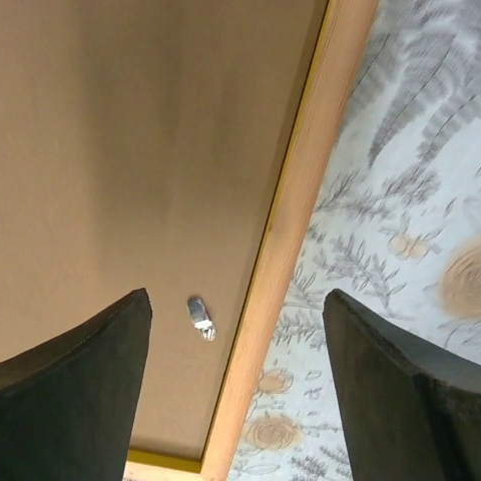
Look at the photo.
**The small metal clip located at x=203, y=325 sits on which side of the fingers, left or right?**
The small metal clip located at x=203, y=325? left.

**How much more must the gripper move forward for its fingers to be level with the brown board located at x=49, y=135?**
63 millimeters forward.

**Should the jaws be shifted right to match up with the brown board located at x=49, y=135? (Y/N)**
N.

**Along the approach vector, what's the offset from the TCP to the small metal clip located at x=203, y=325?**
23 millimeters more.

